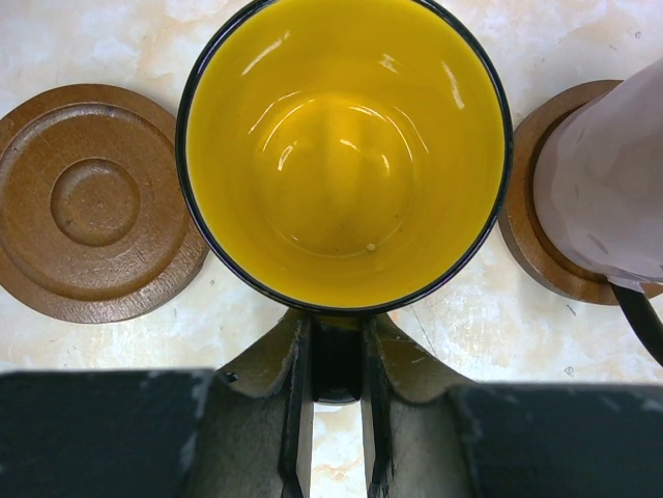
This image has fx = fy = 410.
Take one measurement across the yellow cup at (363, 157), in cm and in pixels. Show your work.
True size ≈ 8.5 cm
Opposite edges: (177, 157), (510, 157)
Size in the image = 510 − 177 = 333 px
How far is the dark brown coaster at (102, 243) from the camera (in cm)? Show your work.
True size ≈ 10.8 cm
Opposite edges: (103, 85), (103, 322)
Size in the image = 322 − 85 = 237 px
Depth = focal length × true size ÷ size in the image = 410 × 10.8 ÷ 237 = 18.7 cm
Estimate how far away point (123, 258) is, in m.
0.186
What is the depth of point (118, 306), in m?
0.184
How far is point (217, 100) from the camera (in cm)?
11.1
